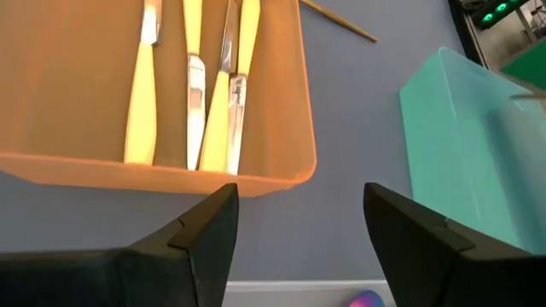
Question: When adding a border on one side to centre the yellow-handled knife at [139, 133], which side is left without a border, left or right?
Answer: Right

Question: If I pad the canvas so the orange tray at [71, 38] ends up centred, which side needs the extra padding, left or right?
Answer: Left

